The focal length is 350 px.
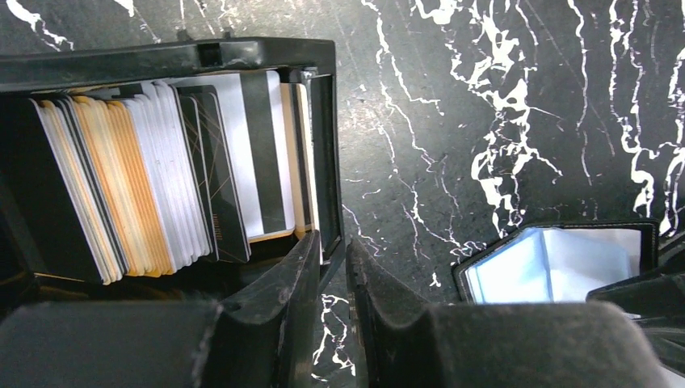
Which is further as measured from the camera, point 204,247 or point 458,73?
point 458,73

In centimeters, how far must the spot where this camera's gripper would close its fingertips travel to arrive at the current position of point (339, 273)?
10.9

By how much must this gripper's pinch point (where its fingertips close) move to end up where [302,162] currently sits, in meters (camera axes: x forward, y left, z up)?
(0.020, 0.014, 0.034)

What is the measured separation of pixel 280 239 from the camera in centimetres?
19.3

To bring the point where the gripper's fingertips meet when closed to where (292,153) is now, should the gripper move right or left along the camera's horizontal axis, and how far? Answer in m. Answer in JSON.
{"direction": "left", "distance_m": 0.019}

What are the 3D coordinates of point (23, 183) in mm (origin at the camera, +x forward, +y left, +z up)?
(148, 135, 6)

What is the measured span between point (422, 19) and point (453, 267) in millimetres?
186

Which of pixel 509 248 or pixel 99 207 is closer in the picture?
pixel 99 207

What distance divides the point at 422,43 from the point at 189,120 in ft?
0.464

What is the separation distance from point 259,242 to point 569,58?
24.7 centimetres

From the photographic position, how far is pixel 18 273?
0.576ft

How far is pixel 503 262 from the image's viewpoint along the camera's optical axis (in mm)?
283

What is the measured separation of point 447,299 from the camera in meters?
0.296

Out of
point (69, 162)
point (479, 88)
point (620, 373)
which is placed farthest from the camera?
point (479, 88)

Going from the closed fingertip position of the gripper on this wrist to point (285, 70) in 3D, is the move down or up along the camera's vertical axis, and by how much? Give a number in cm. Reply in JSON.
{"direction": "up", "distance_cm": 7.4}

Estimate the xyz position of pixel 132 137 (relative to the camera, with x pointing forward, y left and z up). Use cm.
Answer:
(14.9, 8.8, 2.6)

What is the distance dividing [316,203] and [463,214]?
0.141 meters

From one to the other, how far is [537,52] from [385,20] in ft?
0.378

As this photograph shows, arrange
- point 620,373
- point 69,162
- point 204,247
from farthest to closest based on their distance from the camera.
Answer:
point 204,247 > point 69,162 > point 620,373

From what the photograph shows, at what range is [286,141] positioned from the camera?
0.568 ft

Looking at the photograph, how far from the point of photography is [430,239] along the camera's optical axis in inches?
10.47

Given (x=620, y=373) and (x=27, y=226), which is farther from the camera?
(x=27, y=226)

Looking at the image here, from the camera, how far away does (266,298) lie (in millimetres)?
78

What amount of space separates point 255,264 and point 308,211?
1.61 inches

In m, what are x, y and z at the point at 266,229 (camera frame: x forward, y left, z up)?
(0.187, 0.037, -0.017)

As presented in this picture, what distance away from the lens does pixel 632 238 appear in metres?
0.251

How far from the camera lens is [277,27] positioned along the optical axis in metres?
0.182
